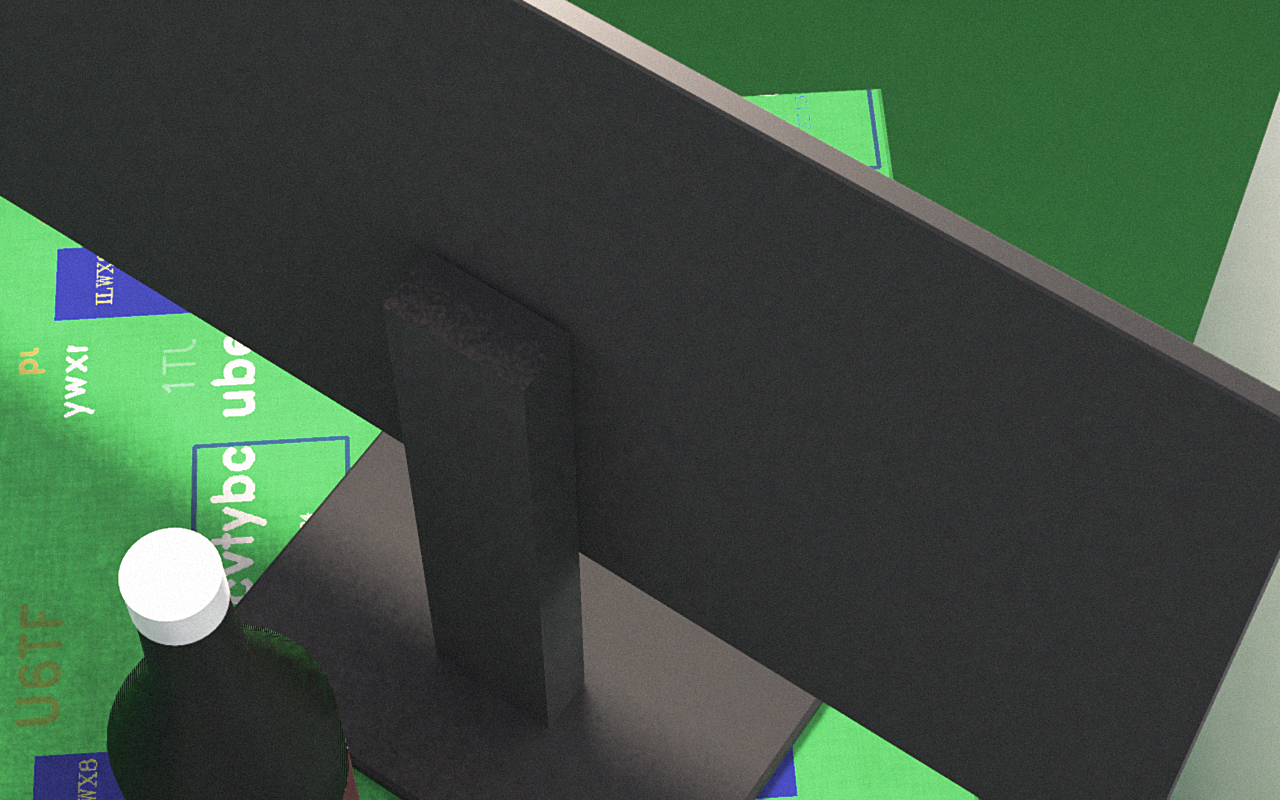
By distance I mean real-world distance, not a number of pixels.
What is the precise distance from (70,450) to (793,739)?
33.2 centimetres

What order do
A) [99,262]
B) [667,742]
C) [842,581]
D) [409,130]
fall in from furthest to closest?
[99,262], [667,742], [842,581], [409,130]

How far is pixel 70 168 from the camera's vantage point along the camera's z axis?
101.0 cm

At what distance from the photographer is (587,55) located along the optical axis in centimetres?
72.9

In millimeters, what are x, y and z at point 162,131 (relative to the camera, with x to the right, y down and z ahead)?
(-163, -92, 935)

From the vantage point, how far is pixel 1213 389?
0.673 metres

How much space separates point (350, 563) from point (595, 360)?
0.286 meters

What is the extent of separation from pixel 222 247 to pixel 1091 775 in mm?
358

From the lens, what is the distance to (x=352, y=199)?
0.885 m

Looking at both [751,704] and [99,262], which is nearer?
[751,704]

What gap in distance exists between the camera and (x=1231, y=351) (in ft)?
4.648

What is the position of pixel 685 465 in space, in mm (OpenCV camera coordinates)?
(15, 21, 888)

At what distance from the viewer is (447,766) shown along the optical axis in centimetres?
107.8

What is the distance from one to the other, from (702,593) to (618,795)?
0.145 meters

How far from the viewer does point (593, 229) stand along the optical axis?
2.632 feet

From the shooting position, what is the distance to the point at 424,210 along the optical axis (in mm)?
860

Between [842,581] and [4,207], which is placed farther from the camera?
[4,207]

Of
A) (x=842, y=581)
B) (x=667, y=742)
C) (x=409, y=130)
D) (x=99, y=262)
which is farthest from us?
(x=99, y=262)

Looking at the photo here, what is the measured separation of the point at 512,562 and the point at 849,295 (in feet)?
0.863

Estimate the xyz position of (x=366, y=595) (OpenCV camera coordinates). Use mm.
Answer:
(-112, 80, 1115)

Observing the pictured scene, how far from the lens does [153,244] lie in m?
1.019

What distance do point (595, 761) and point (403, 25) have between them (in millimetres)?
395
